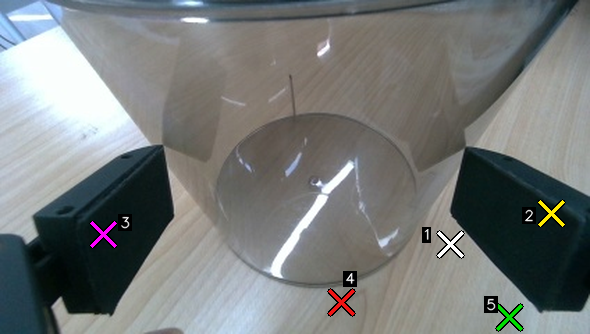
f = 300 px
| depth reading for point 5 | 0.155 meters |
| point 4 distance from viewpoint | 0.165 meters |
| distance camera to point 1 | 0.181 meters |
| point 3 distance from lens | 0.063 meters |
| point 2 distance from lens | 0.061 meters |
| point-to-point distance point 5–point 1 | 0.045 meters |
